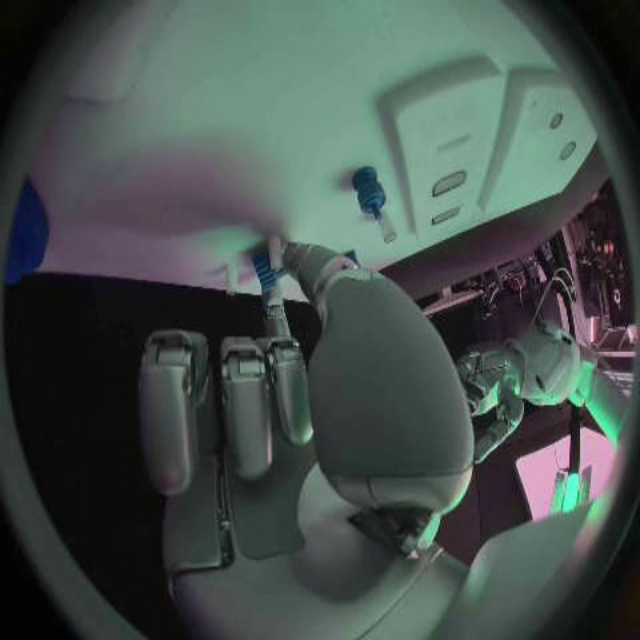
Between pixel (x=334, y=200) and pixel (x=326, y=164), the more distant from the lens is pixel (x=334, y=200).
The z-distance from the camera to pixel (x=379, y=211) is 84 mm.
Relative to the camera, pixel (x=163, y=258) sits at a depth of 93 mm.
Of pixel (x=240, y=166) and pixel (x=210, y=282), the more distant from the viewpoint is pixel (x=210, y=282).
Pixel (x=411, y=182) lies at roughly 82 mm from the camera.
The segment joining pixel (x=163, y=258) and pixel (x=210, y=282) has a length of 49 mm.
